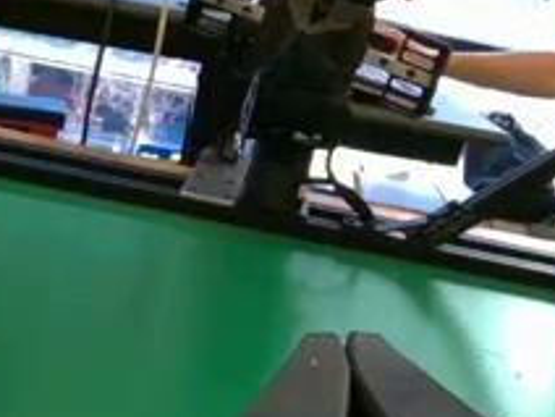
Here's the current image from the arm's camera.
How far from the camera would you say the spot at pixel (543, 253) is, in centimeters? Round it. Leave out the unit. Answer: 83
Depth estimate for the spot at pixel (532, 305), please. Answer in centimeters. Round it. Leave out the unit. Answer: 73
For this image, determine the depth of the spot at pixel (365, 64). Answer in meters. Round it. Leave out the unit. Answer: 0.61
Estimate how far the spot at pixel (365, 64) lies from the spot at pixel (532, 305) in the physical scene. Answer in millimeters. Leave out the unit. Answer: 274
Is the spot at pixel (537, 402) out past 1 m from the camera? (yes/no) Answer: no
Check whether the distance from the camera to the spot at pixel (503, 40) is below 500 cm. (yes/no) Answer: yes
